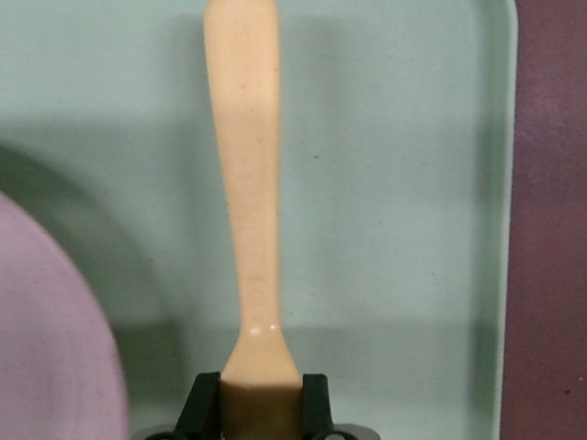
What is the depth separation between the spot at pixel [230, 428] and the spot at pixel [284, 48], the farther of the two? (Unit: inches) 1.5 in.
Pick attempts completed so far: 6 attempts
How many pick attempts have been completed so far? 6 attempts
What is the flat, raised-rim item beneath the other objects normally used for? Holding or carrying items
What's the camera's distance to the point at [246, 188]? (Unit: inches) 5.6 in.
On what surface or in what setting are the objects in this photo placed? A pale green tray
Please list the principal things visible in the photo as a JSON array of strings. ["pale yellow utensil", "pale green tray", "pink rounded object", "black gripper fingers", "dark reddish-brown surface"]
